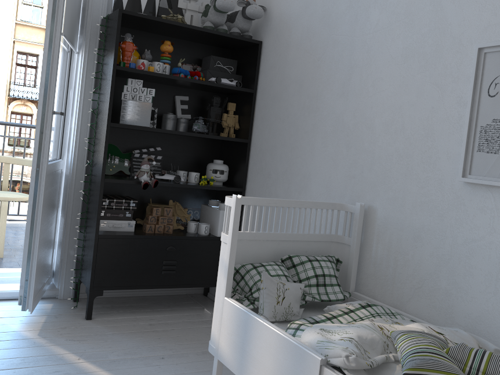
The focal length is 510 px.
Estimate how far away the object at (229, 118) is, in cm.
323.7
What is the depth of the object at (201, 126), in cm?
315.3
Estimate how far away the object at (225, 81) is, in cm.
312.5
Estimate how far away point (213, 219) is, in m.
3.193
